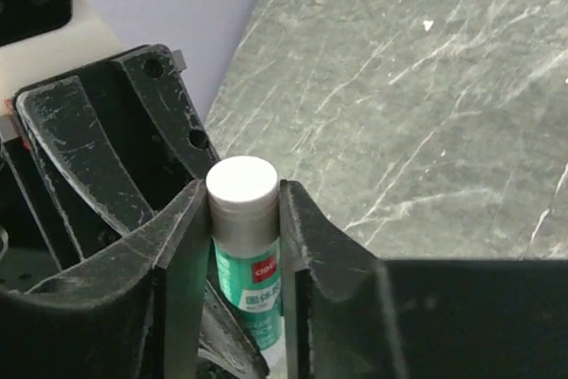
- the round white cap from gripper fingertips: 12 mm.
